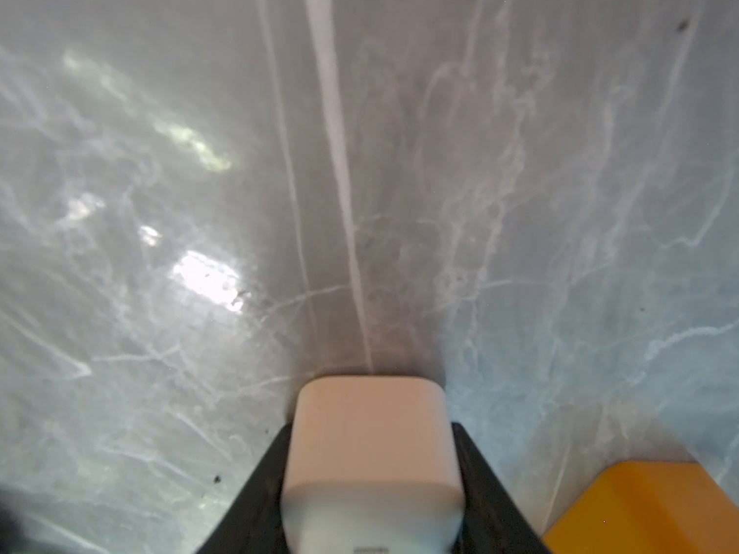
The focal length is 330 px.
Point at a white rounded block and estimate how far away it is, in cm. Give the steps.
Pixel: (356, 475)
Opposite edges: (287, 465), (458, 465)
Size in pixels = 458 − 287 = 171 px
Real size ≈ 3.7 cm
Distance = focal length × real size ÷ size in pixels = 330 × 3.7 ÷ 171 = 7.1 cm
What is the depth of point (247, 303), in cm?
7.4
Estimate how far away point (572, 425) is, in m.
0.110
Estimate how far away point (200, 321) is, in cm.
7.5
